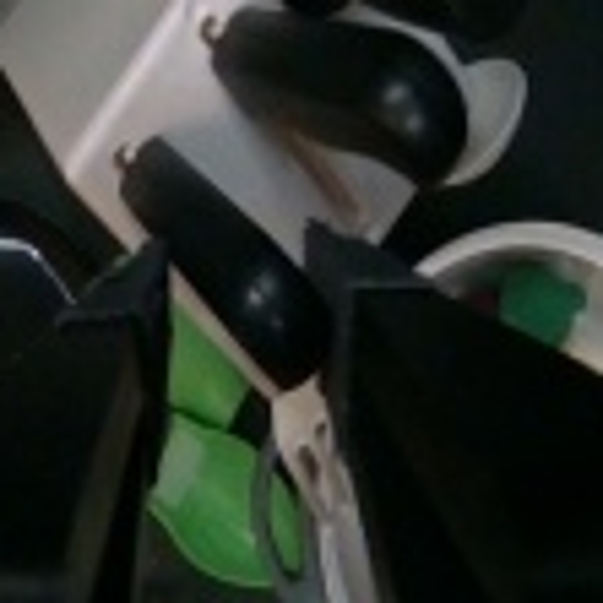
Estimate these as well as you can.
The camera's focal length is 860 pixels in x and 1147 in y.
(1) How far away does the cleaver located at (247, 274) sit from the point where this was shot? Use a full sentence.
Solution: Measured from the camera, the cleaver located at (247, 274) is 12 cm away.
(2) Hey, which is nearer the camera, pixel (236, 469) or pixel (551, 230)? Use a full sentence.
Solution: Comparing pixel (236, 469) with pixel (551, 230), the nearer to the camera is pixel (551, 230).
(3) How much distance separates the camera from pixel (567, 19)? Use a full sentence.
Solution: Looking through the camera, pixel (567, 19) is about 29 cm away.
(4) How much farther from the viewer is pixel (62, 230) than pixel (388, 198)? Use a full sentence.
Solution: The depth of pixel (62, 230) exceeds that of pixel (388, 198) by 9 cm.
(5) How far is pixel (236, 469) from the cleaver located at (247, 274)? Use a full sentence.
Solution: The actual distance between pixel (236, 469) and the cleaver located at (247, 274) is close to 17 cm.
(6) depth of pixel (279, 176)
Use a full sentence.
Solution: The estimated depth of pixel (279, 176) from the camera is 17 cm.
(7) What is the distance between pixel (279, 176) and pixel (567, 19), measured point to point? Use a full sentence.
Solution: Measured in 3D, the distance from pixel (279, 176) to pixel (567, 19) is 16 cm.
